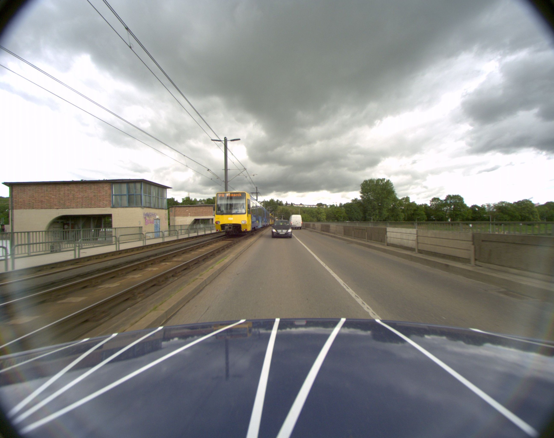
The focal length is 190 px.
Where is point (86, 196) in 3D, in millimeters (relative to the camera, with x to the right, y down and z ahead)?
(-17269, -2180, 17488)

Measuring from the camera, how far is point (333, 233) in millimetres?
18806

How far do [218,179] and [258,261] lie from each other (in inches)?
539

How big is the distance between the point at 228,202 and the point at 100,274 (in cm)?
994

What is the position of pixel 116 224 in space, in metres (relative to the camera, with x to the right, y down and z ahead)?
(-14.51, 0.31, 17.47)

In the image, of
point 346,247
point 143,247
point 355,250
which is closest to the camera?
point 355,250

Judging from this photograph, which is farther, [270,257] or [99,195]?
[99,195]

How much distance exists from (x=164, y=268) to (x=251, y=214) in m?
9.28

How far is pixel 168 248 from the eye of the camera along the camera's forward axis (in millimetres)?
10660

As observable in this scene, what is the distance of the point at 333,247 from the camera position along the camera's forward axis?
1183cm

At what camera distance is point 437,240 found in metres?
6.40

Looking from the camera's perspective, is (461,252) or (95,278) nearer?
(95,278)

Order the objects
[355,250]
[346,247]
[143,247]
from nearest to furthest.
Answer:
[355,250]
[346,247]
[143,247]

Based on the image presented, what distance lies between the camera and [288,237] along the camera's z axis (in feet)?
58.3

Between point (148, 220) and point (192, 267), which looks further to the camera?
point (148, 220)

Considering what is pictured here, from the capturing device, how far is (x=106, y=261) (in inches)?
323

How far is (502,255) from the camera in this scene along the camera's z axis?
4494 mm

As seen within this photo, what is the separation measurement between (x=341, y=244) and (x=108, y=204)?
20.3 metres

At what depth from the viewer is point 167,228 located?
21.2 m

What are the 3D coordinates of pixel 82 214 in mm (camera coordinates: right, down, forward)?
(-17635, -591, 17502)

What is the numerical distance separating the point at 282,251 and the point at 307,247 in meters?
1.76

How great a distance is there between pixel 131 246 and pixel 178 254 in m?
8.37

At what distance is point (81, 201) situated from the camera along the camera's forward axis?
1746 centimetres
